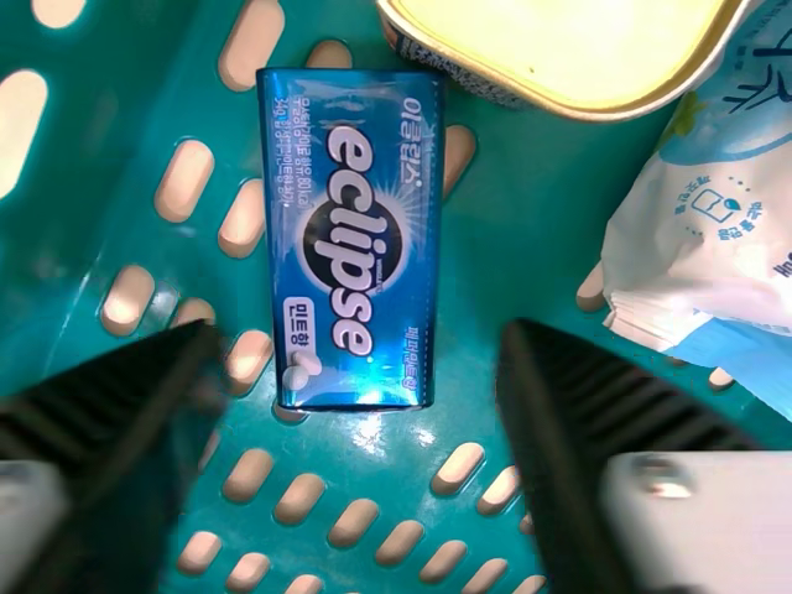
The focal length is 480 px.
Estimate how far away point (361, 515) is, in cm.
16.0
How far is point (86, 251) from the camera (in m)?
0.125
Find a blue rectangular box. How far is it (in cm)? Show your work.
Location: (350, 136)
Opposite edges: (350, 71), (350, 408)
Apparent size = 408 - 71 = 337 px
Real size ≈ 7.6 cm
Depth = focal length * real size / apparent size = 480 * 7.6 / 337 = 10.8 cm
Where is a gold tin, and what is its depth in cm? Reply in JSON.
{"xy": [595, 61], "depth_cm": 7.0}
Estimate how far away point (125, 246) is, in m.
0.129
